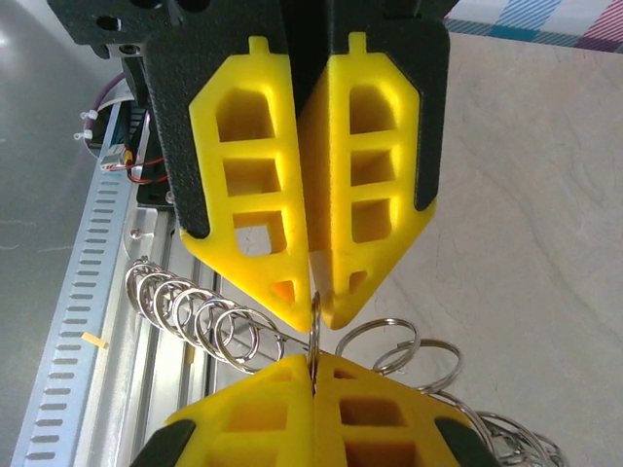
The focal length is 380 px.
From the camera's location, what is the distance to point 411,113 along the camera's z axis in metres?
0.079

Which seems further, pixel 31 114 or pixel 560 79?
pixel 560 79

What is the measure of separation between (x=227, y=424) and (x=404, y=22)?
81mm

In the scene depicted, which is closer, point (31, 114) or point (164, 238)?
point (164, 238)

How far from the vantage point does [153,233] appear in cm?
37.0

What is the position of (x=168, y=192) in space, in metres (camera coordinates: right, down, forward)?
(-0.139, -0.043, 0.384)

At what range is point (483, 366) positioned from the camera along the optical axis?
358 mm

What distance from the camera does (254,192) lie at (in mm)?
80

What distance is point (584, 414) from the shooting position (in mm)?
352

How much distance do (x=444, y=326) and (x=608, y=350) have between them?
0.580ft

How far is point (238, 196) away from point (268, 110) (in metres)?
0.018

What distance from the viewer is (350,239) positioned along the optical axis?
0.084 metres

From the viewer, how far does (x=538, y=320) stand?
1.280 ft

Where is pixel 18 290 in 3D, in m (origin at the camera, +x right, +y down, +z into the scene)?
(-0.248, 0.048, 0.326)

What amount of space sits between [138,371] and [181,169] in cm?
29.4

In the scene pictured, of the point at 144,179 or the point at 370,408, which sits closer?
the point at 370,408

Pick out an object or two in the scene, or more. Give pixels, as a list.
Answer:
- silver-grey metal keyring (209, 321)

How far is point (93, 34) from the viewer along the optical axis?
8.9 centimetres
